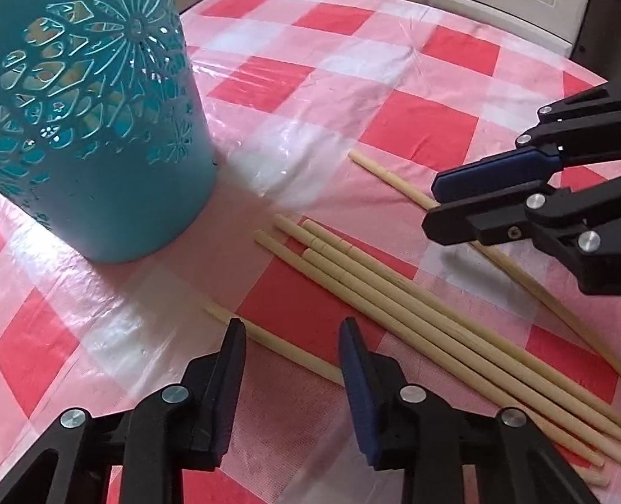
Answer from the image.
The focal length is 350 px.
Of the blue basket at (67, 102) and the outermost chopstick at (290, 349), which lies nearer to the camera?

the blue basket

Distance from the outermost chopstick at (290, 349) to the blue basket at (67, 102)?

116 mm

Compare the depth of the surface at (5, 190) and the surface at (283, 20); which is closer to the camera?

the surface at (5, 190)

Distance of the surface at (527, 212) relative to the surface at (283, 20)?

267 mm

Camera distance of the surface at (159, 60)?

100 mm

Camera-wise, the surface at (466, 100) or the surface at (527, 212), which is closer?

the surface at (527, 212)

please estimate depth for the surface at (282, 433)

115 mm

